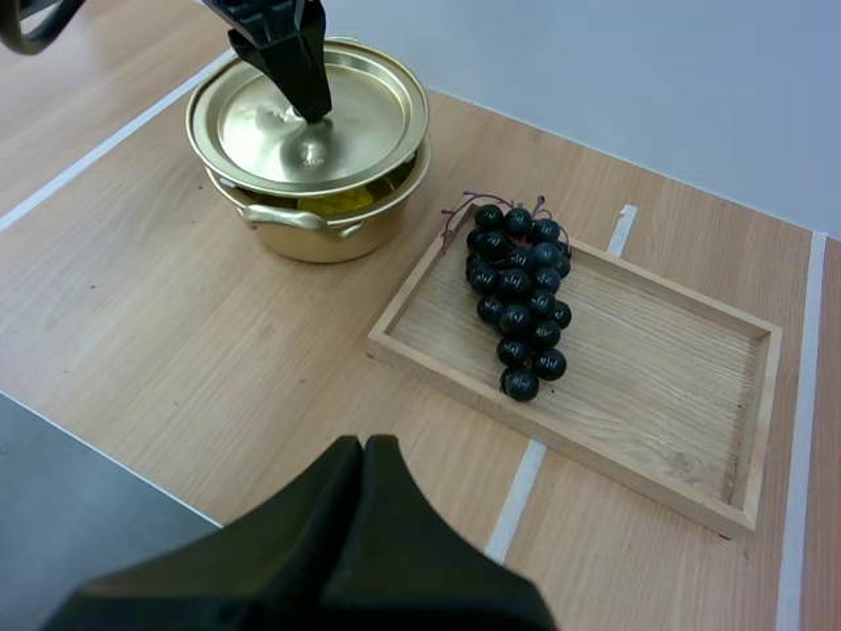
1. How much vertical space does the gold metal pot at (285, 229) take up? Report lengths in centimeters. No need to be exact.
Its top is 9 centimetres up.
